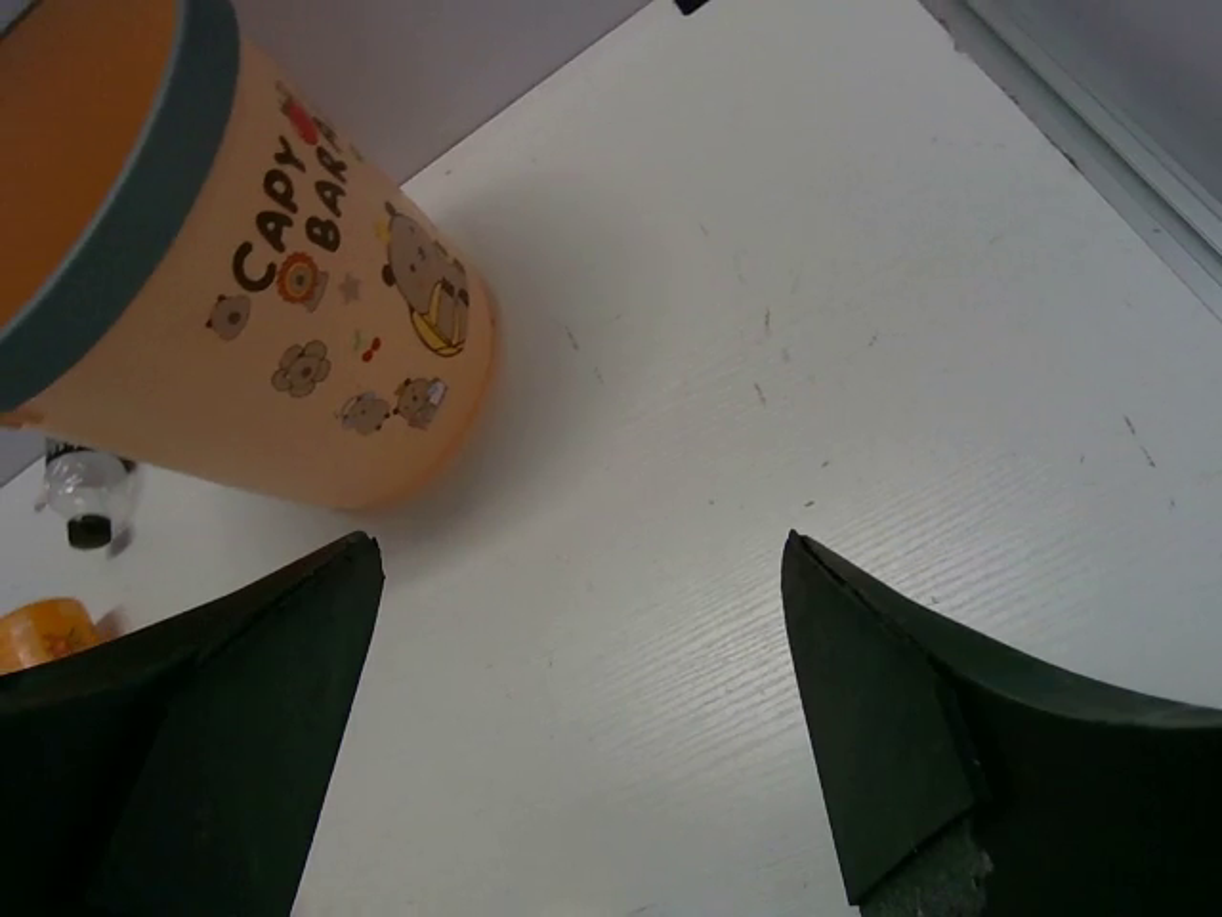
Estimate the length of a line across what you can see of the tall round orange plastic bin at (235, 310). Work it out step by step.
Physical size ≈ 22.9 cm
Edges: (248, 44), (248, 488)
Apparent size = 488 - 44 = 444 px
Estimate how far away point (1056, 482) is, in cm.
32.6
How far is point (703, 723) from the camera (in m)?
0.36
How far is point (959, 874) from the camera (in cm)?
7.7
